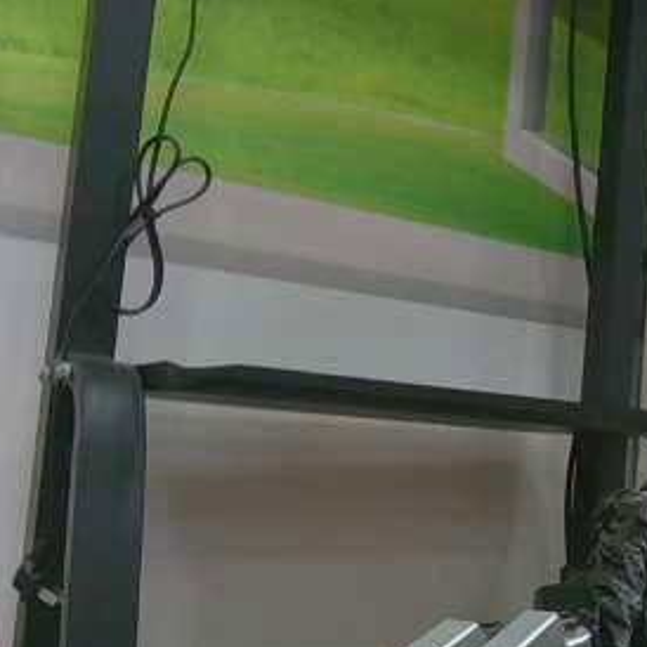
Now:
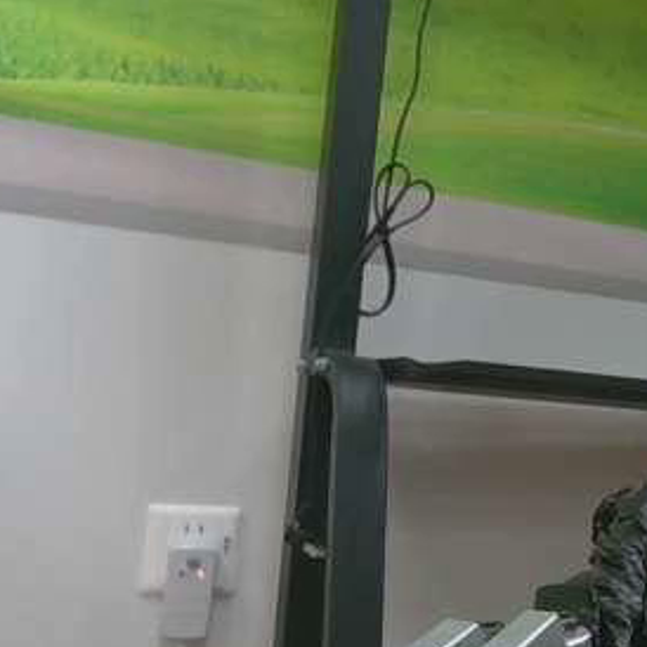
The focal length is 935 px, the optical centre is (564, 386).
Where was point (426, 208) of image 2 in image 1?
[201, 192]
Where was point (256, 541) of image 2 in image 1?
out of view
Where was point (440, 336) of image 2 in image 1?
[226, 343]
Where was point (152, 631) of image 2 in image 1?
out of view
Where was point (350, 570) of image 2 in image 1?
[91, 620]
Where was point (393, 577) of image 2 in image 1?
[167, 622]
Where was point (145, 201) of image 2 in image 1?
out of view
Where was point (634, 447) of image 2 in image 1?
[449, 467]
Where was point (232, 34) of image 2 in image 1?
out of view
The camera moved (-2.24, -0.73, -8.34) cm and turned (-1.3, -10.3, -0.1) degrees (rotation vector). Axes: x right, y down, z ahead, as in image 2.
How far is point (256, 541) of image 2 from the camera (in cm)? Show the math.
Same point in image 1: out of view, so can't triangulate
Depth ~ 91.7 cm
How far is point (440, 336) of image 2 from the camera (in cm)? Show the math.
Same point in image 1: (226, 343)
Lens distortion: small
With the camera's turn undone = (226, 343) rotated by (1.3, 10.3, 0.1) degrees = (406, 324)
Disparity in x = 406 - 440 = -34 px
Pixels from centre = 406 - 564 = -158 px
Depth = (focal length * move right - pixels from centre * move ahead) / disparity = (935 * (-2.24) - (-158) * (-8.34)) / (-34) = (-2094.4 - 1317.72) / (-34) = -3412.12 / (-34) = 100.4 cm
